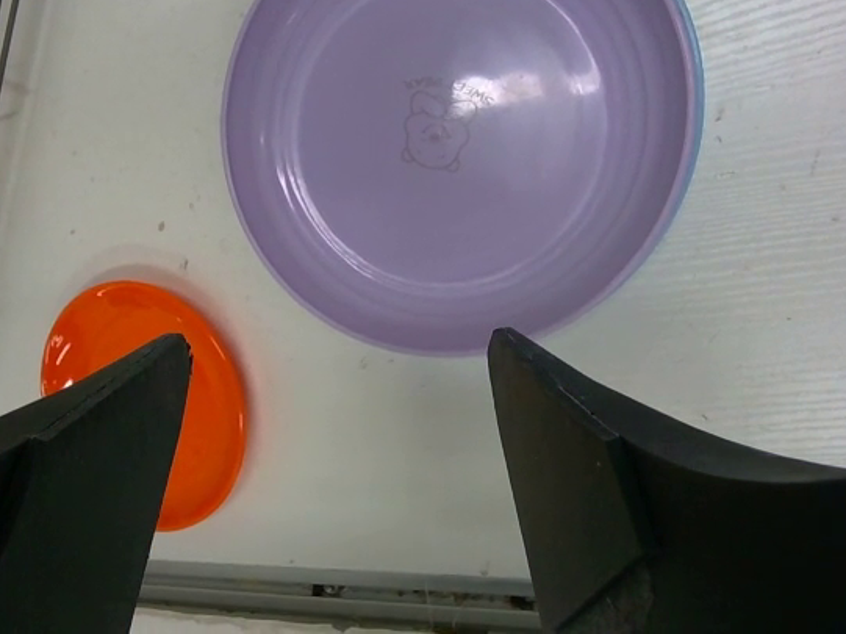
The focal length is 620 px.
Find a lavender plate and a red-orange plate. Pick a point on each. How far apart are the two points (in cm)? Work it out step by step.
Lavender plate: at (466, 86), depth ~ 26.5 cm
Red-orange plate: at (114, 317), depth ~ 36.7 cm
Gap in the image plane ~ 22.0 cm
Depth gap = 36.7 - 26.5 = 10.2 cm
Total distance = sqrt(gap in the image plane**2 + depth gap**2) = sqrt(22.0**2 + 10.2**2) = 24.2 cm
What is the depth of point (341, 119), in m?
0.285
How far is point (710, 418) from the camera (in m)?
0.262
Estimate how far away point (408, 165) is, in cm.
27.8
